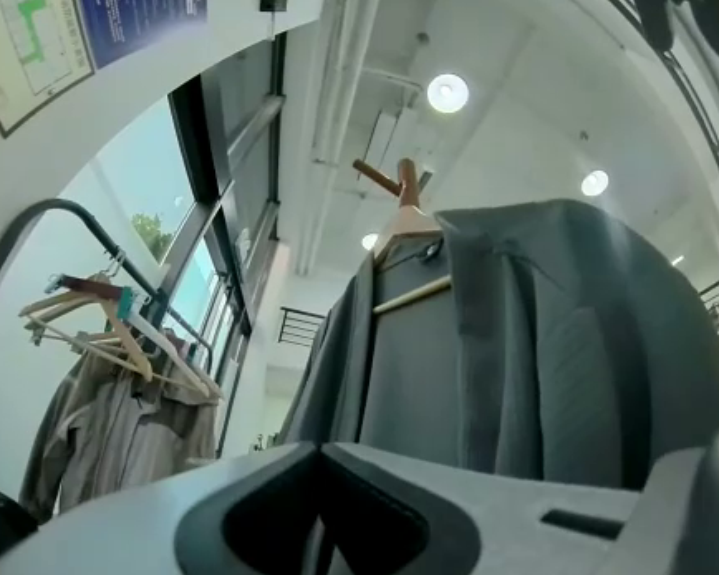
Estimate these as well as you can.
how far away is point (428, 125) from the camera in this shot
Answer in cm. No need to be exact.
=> approx. 333 centimetres
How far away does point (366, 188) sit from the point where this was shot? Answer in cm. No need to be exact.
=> approx. 421 centimetres
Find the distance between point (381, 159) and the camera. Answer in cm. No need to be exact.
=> approx. 376 centimetres
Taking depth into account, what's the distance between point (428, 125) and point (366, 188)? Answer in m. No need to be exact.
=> approx. 1.38 metres
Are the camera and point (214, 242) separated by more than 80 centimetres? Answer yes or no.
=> yes
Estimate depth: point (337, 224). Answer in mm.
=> approx. 4857 millimetres
